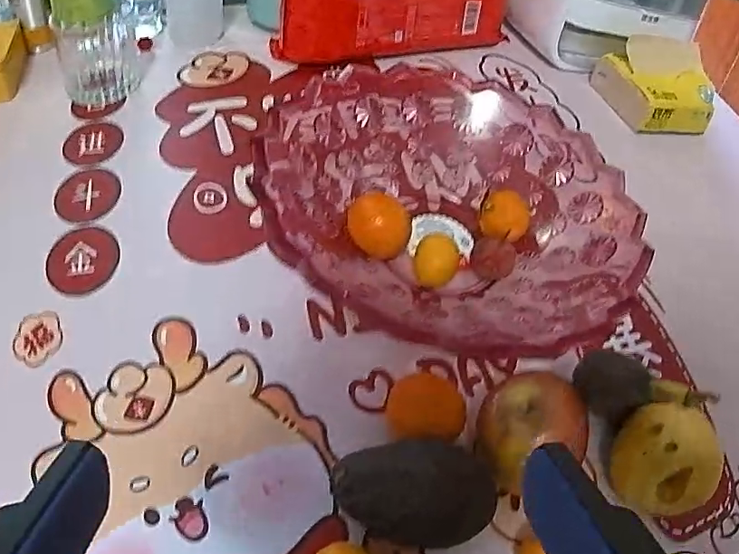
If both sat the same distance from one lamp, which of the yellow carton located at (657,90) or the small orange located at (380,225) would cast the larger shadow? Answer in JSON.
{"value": "the yellow carton"}
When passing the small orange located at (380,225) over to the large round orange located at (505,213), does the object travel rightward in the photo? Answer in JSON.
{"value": "yes"}
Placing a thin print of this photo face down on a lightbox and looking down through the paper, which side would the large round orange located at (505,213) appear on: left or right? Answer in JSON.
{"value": "left"}
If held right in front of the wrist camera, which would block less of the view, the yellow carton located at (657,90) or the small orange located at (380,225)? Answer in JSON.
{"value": "the small orange"}
